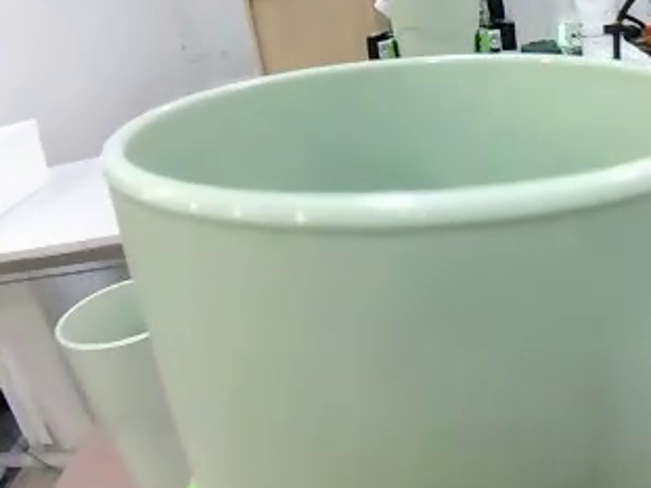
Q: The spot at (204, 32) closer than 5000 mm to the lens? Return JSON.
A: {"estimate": true}
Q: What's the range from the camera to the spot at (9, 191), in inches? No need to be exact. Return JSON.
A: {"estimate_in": 59}
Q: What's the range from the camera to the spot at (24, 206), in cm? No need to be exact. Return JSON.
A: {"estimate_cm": 147}
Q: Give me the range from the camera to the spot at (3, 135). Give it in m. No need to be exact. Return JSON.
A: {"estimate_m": 1.51}
